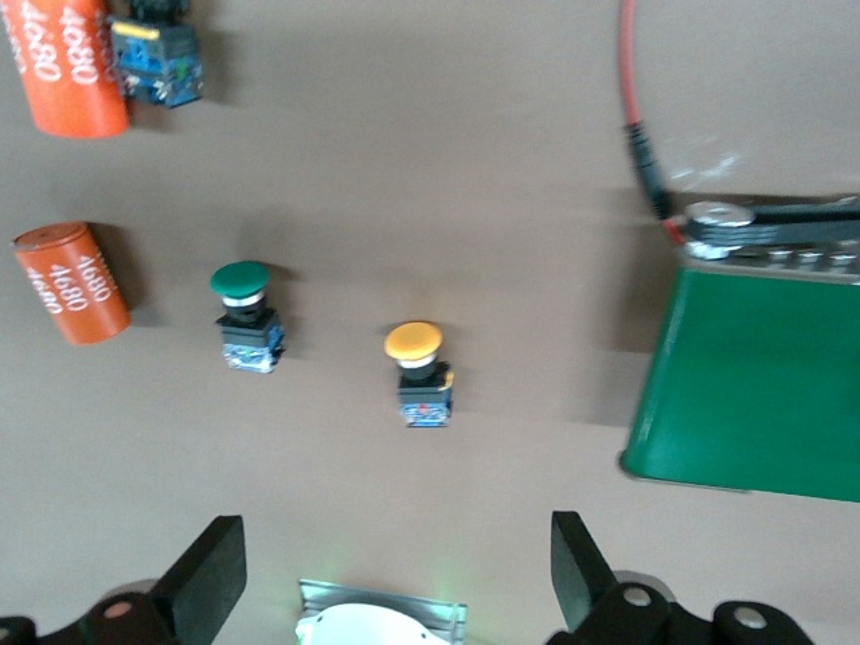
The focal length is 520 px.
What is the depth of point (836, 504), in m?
0.420
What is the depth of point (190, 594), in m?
0.117
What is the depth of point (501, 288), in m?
0.355
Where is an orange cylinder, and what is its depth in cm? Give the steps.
Position in the image: (61, 258)
Endpoints: (45, 226), (102, 340)
Apparent size = sqrt((102 - 45)^2 + (340 - 226)^2) = 127 px
Physical size: about 8.7 cm
Distance from the camera = focal length * physical size / apparent size = 520 * 8.7 / 127 = 35.6 cm
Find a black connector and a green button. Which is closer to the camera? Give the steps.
Black connector: pixel (649, 175), depth: about 29.8 cm
Green button: pixel (237, 281), depth: about 35.4 cm
Compare the depths: 29.8 < 35.4
Closer: black connector
